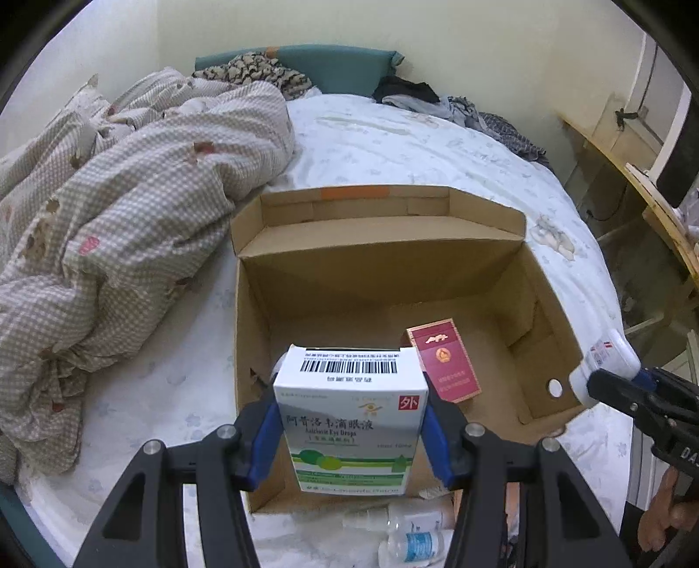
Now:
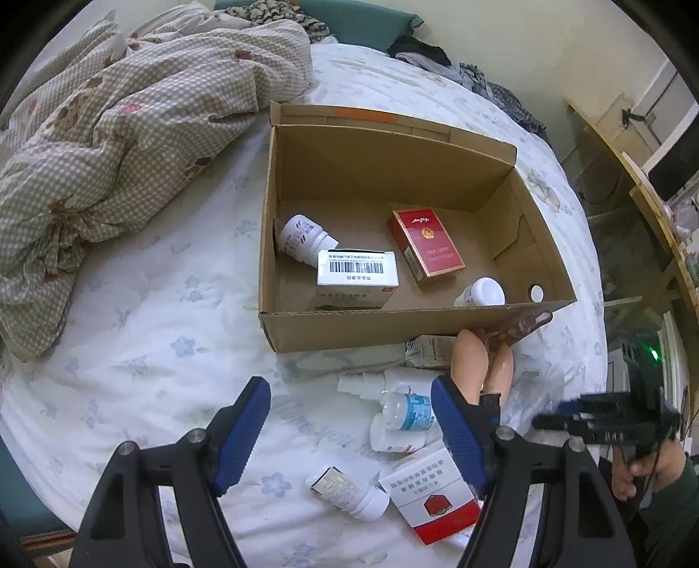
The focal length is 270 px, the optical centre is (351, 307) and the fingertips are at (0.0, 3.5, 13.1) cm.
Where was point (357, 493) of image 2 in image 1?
out of view
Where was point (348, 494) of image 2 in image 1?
out of view
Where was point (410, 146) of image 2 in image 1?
[400, 253]
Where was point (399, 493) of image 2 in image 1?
out of view
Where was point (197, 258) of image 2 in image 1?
[194, 393]
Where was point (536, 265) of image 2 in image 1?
[554, 360]
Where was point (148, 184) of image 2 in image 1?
[129, 321]
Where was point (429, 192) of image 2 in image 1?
[432, 284]
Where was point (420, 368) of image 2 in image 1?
[426, 499]
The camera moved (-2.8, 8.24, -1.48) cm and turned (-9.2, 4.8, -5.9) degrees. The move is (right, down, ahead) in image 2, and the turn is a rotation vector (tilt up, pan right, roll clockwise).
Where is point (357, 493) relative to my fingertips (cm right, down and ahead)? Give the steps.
In image 1: out of view, so can't triangulate
Estimated depth ≈ 15.7 cm
Right of the camera ≈ 0.5 cm
Down from the camera ≈ 13.0 cm
Offset = (right, down, depth) - fingertips = (0.5, 13.0, 15.7) - (0.0, 3.5, 13.1) = (0.5, 9.5, 2.6) cm
Between the fingers? no
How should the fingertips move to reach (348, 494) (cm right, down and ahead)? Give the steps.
In image 1: out of view, so can't triangulate
Estimated depth ≈ 15.7 cm
Right of the camera ≈ -0.2 cm
Down from the camera ≈ 13.1 cm
Offset = (right, down, depth) - fingertips = (-0.2, 13.1, 15.7) - (0.0, 3.5, 13.1) = (-0.2, 9.6, 2.6) cm
Between the fingers? no
